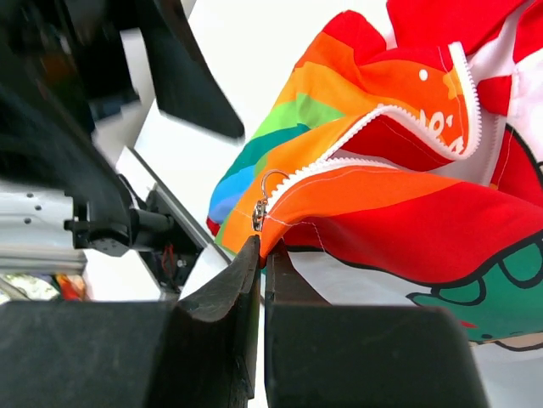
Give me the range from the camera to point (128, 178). 692 mm
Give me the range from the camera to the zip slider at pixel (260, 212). 144 mm
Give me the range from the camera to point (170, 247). 514 mm
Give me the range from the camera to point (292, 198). 131 mm
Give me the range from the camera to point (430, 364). 30 mm
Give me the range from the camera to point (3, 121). 150 mm
